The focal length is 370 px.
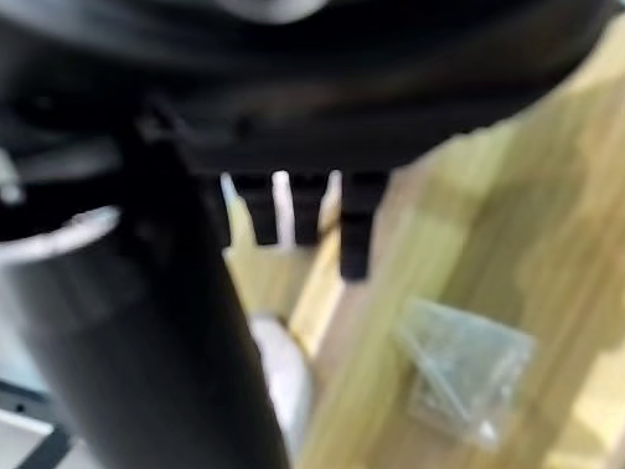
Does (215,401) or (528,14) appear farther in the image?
(215,401)

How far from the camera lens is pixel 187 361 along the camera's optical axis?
0.202ft

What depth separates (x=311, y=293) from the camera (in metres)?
0.203

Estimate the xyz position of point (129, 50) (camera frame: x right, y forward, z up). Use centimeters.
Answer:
(-2.2, 4.4, 2.2)

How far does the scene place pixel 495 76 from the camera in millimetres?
50

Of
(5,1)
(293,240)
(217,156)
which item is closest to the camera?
(5,1)

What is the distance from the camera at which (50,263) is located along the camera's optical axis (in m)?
0.047

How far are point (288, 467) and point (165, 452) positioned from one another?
38mm

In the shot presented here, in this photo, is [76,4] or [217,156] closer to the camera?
[76,4]

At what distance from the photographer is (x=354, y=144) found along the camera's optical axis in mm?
62

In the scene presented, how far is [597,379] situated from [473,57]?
0.715ft

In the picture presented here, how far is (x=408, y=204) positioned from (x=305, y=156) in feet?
0.390

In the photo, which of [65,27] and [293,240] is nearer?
[65,27]

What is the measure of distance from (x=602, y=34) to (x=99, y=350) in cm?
8.4

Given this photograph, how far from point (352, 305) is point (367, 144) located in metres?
0.127

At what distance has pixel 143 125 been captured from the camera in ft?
0.176

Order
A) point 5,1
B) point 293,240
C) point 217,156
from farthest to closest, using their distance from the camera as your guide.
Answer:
point 293,240
point 217,156
point 5,1

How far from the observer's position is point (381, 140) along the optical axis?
0.062 metres

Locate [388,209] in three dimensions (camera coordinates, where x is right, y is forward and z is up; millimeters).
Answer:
(35, 172, 12)

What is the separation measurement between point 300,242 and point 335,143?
10.5cm

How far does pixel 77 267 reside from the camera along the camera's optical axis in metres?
0.048

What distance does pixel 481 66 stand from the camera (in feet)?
0.161

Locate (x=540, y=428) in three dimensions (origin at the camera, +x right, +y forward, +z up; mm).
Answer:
(129, 212, -110)
